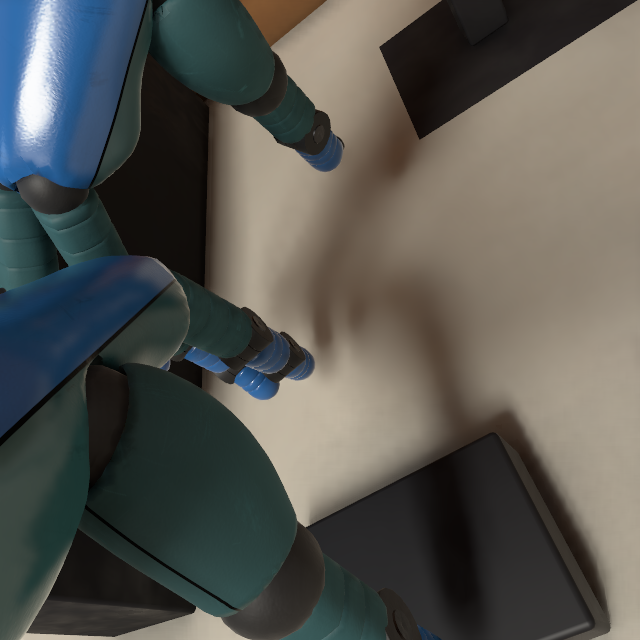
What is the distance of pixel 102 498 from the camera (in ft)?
0.252

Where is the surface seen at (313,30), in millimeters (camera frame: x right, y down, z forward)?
(-6, -264, 466)

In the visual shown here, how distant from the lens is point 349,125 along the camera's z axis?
357 mm

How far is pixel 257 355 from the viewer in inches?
6.89

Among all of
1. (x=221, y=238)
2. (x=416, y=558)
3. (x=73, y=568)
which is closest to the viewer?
(x=416, y=558)

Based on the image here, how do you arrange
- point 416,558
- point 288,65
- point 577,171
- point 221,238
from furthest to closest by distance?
point 288,65
point 221,238
point 577,171
point 416,558

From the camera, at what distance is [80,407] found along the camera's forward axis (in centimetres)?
7.3

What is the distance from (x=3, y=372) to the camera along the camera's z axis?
0.216ft

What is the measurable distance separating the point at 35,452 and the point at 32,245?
11.1 cm

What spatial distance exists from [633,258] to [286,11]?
420 mm

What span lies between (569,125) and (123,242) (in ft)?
0.838

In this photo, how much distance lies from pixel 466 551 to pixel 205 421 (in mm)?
112

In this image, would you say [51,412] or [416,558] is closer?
[51,412]

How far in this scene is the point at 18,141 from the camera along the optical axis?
0.401 ft

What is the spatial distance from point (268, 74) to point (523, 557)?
0.539ft

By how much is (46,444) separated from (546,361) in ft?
0.598

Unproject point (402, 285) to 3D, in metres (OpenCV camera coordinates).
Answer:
(0.042, -0.018, 0.260)

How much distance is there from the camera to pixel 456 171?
27.6 cm

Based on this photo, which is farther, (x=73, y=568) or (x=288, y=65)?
(x=288, y=65)

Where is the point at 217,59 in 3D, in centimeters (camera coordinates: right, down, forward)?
(-2.8, -7.0, 13.8)

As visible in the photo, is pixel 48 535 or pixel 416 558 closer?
pixel 48 535

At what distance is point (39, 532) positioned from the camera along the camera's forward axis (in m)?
0.063

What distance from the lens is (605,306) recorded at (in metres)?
0.196
